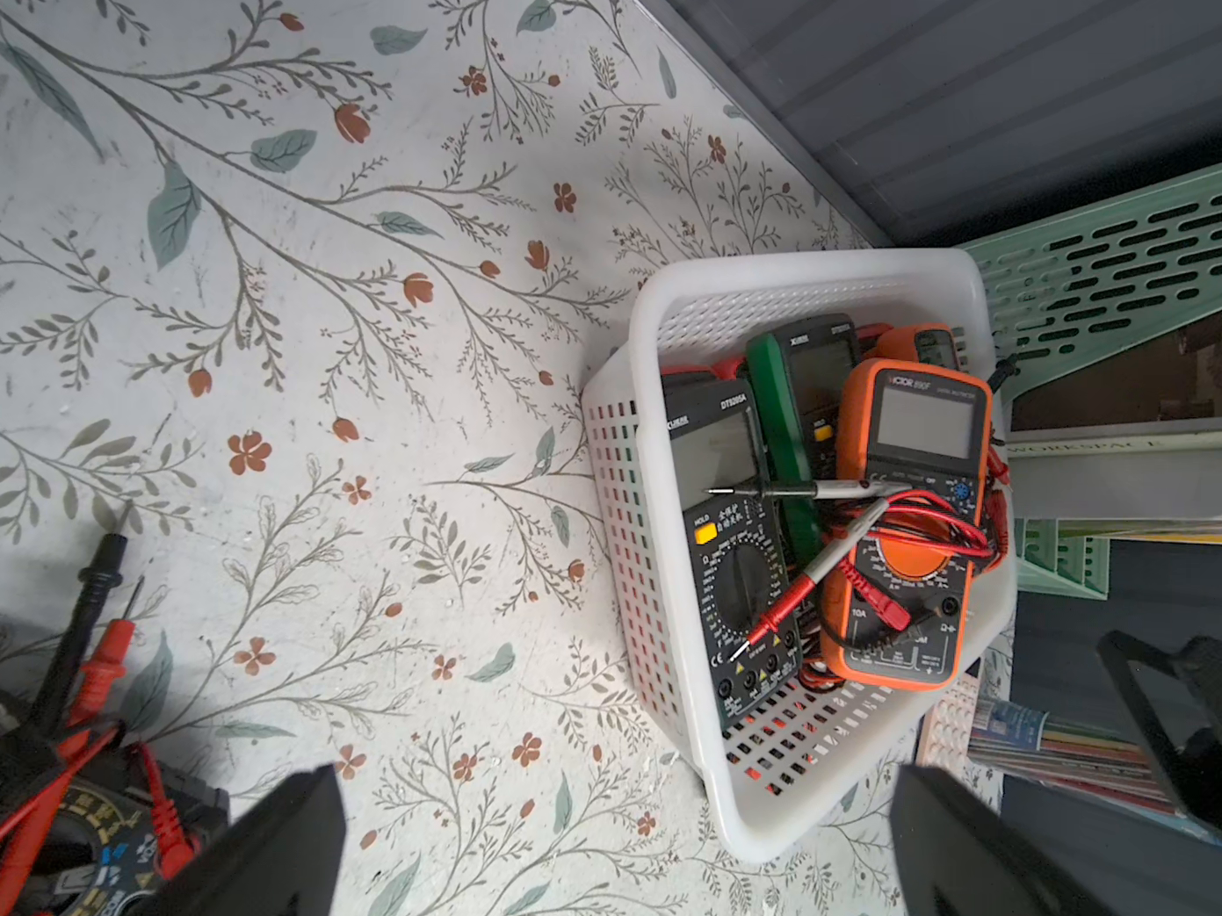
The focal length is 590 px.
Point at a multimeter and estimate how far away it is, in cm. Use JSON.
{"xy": [712, 441], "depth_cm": 31.6}
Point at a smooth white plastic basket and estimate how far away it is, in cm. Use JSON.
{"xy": [806, 745], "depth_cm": 32.0}
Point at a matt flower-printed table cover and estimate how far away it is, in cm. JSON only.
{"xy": [220, 226], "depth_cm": 24.2}
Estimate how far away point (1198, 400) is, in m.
0.383
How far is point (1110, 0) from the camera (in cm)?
36.0
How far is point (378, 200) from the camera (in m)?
0.281
